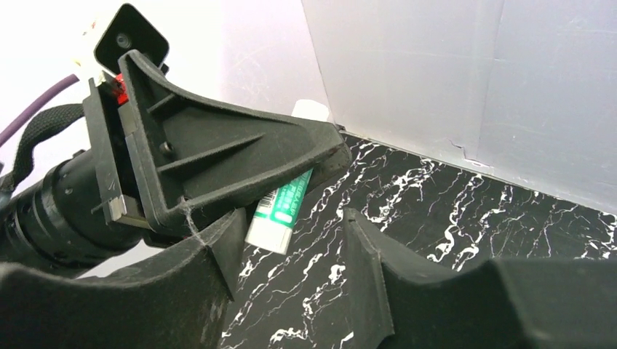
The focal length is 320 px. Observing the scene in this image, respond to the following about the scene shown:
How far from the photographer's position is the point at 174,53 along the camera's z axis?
1.804 feet

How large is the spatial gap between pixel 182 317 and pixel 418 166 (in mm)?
716

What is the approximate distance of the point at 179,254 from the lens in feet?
0.29

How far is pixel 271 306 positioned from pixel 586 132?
1.987ft

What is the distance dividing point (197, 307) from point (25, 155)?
14.7 centimetres

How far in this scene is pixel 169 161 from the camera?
0.477 feet

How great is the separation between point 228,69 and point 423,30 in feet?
1.25

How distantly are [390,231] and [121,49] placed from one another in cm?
54.4

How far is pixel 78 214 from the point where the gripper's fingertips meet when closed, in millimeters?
106

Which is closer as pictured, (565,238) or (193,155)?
(193,155)

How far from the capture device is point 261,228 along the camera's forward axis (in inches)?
5.39

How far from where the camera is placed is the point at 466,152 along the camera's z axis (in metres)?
0.69

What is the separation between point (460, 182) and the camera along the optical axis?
0.66m

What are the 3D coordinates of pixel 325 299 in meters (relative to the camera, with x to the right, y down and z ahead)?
(0.029, 0.216, 0.559)

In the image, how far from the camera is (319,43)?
764 millimetres

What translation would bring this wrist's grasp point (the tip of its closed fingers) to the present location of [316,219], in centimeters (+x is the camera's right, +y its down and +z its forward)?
(2.3, 7.4, 54.6)

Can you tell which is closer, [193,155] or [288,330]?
[193,155]

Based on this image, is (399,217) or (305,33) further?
(305,33)

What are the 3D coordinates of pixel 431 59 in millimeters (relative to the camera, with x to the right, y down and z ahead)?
(236, -228, 607)

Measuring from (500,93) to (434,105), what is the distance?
133 mm

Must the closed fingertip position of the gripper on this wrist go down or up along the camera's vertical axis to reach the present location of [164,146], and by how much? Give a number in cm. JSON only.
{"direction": "up", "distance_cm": 3.2}

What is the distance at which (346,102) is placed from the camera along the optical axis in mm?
843

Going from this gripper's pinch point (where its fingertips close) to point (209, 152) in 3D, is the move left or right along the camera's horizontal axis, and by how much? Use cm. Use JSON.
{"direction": "left", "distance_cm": 3.6}

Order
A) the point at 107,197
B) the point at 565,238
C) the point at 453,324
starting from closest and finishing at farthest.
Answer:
the point at 453,324
the point at 107,197
the point at 565,238

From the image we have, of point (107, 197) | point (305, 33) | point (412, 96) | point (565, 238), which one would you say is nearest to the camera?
point (107, 197)

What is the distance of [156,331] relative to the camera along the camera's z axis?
61 mm

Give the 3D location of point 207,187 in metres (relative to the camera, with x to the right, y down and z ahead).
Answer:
(-0.046, 0.004, 0.142)
